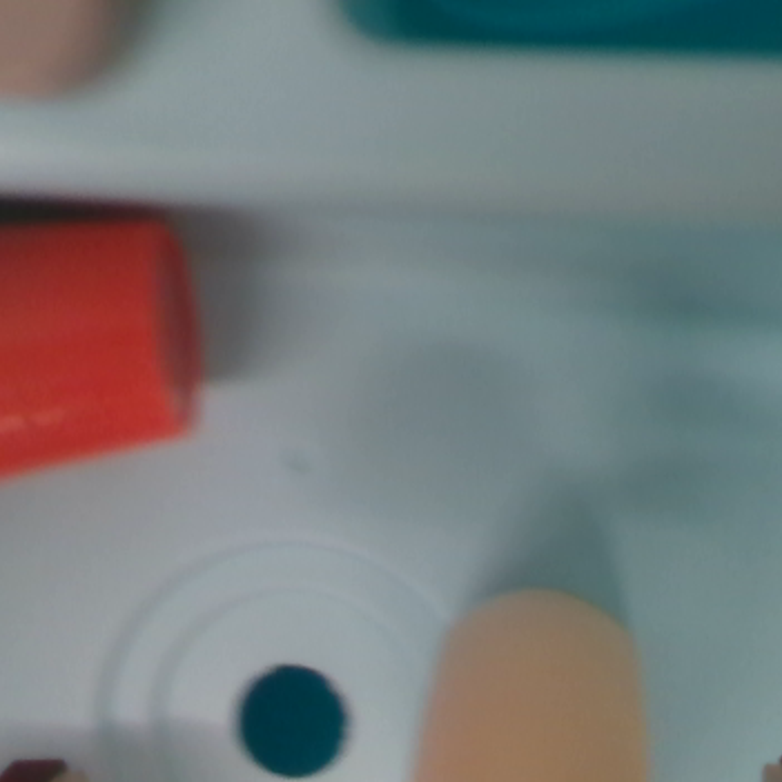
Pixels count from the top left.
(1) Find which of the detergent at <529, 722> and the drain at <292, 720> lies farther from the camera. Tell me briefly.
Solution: For the detergent at <529, 722> versus the drain at <292, 720>, the deeper object is the drain.
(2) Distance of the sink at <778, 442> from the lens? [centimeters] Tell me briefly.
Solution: The sink at <778, 442> sits 20.1 centimeters from the camera.
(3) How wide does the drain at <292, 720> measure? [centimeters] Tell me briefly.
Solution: Measured across, the drain at <292, 720> comes to 1.7 centimeters.
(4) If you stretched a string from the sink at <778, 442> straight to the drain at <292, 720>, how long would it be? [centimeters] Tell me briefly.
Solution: The distance of the sink at <778, 442> from the drain at <292, 720> is about 8.6 centimeters.
